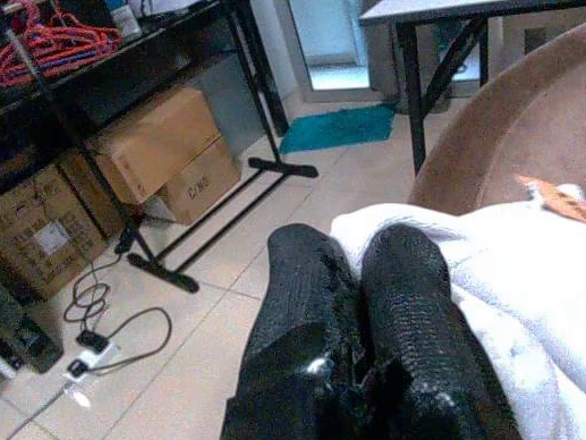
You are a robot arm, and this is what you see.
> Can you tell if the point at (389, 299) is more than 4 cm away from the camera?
yes
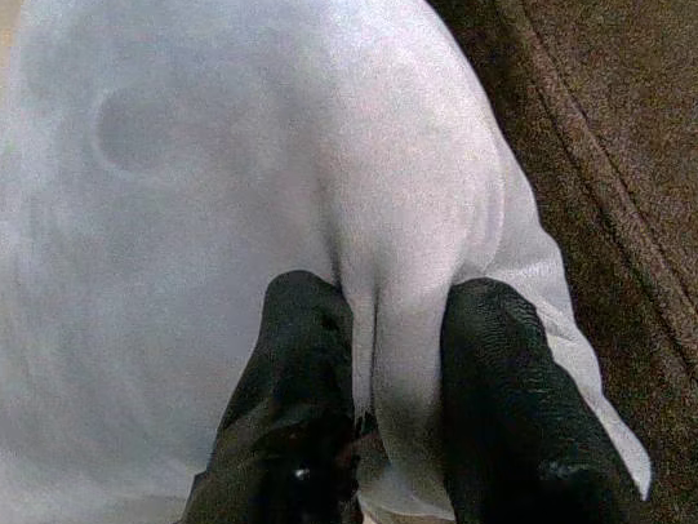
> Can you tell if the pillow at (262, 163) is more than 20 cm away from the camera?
no
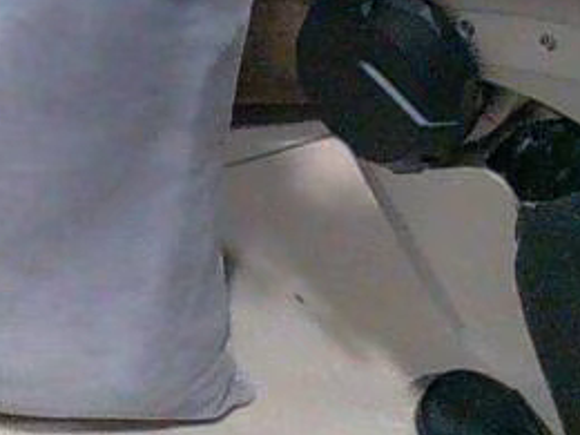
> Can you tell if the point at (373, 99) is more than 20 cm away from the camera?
yes
